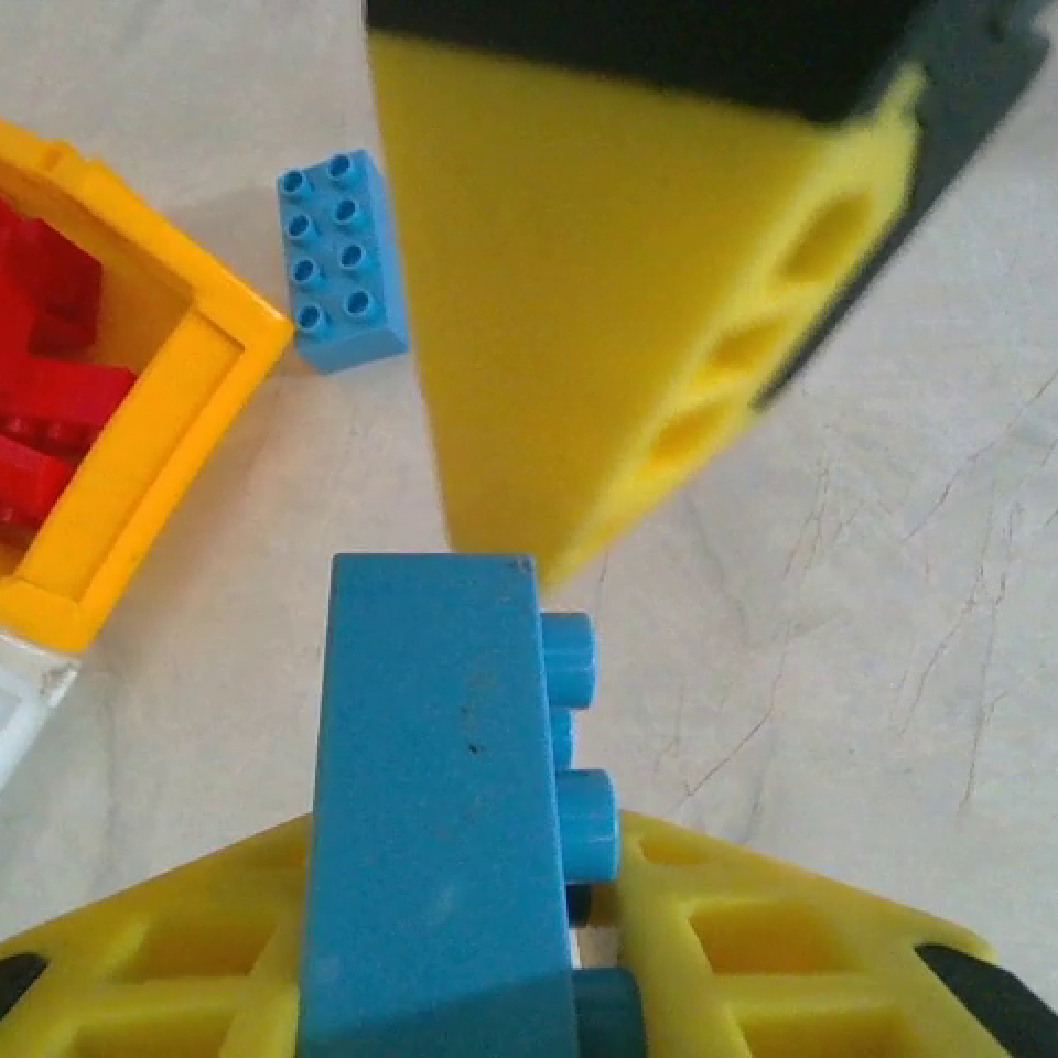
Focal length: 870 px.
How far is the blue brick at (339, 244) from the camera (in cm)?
27.3
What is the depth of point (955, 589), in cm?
22.1
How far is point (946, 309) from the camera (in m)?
0.235
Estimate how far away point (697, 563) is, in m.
0.240
